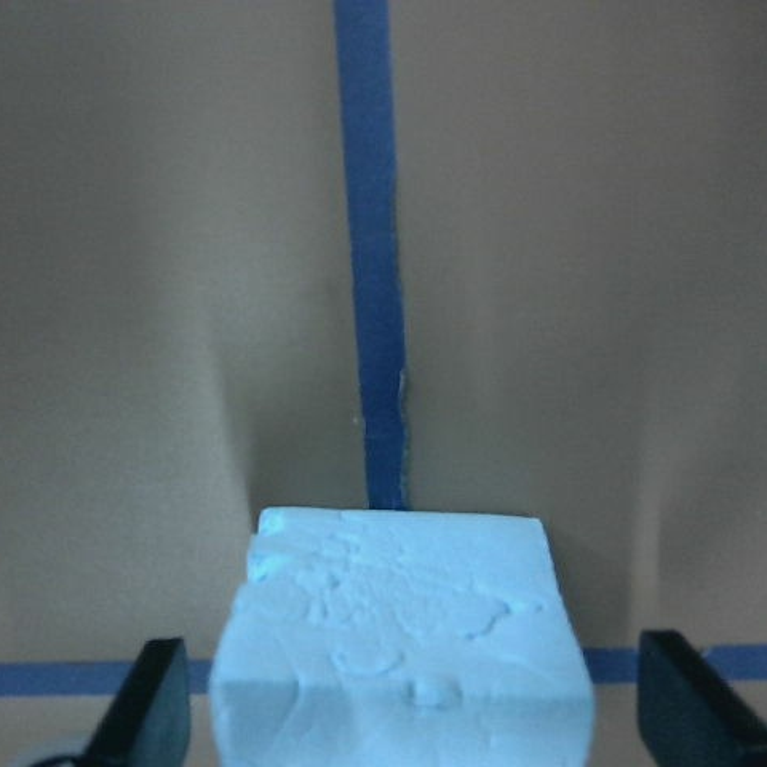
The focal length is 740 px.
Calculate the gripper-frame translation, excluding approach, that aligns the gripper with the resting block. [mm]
5 mm left and 20 mm up
